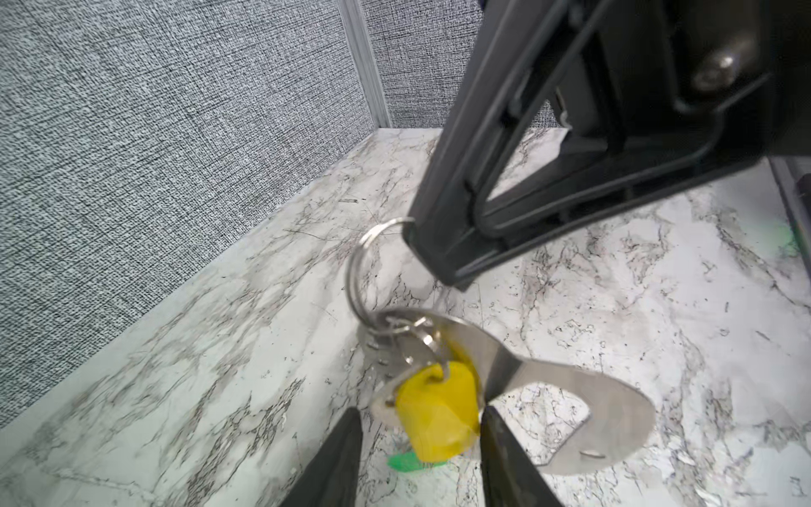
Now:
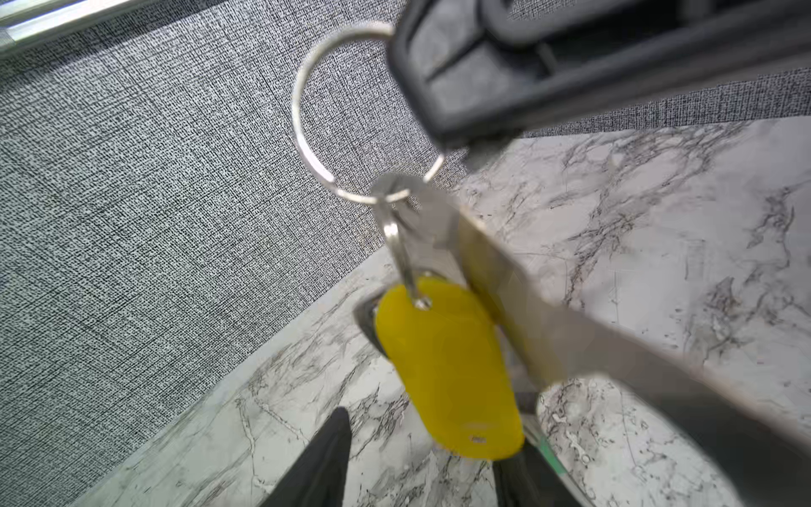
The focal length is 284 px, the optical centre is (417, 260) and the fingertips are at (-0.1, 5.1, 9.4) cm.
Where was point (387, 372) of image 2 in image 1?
[260, 376]
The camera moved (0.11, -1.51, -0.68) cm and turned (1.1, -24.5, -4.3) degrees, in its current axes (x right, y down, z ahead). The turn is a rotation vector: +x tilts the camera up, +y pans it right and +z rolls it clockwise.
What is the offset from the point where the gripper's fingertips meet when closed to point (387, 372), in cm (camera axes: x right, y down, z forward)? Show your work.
Match in image 1: (260, 376)
Lens distortion: small, but non-square pixels can throw off triangulation
Estimated depth ≈ 34.9 cm
Right of the camera ≈ -3.7 cm
Down from the camera ≈ 12.9 cm
Offset = (right, down, depth) - fingertips = (-3.7, 12.9, 34.9) - (-0.1, 5.1, 9.4) = (-3.6, 7.8, 25.5) cm
Between the fingers? no
